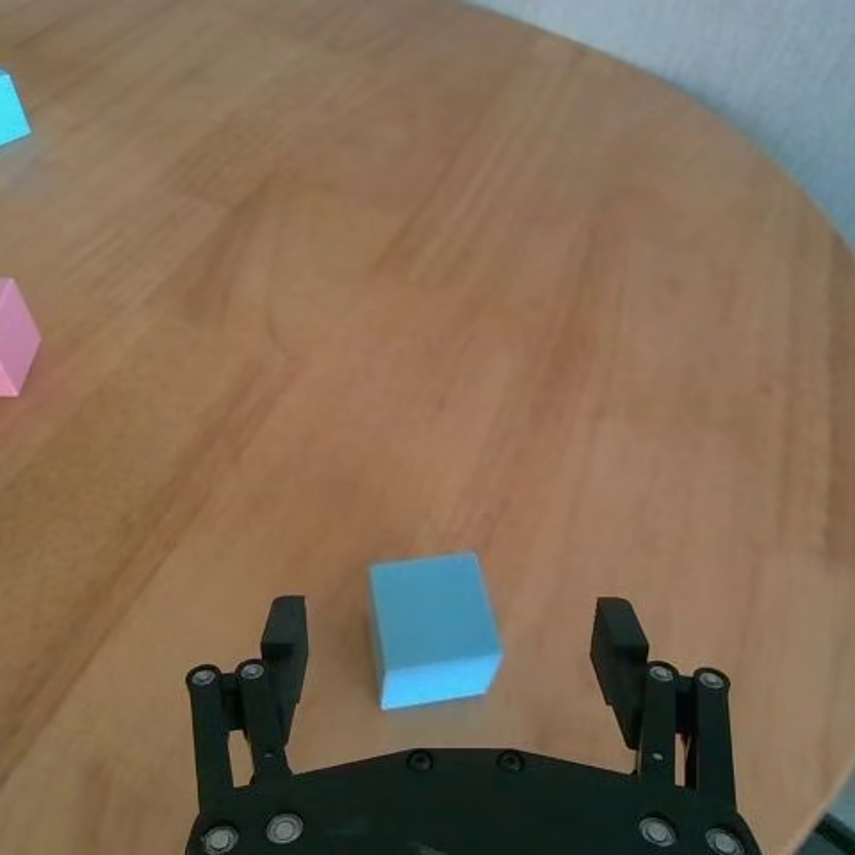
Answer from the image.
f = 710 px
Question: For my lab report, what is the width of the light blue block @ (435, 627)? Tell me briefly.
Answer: Around 3.2 centimetres across.

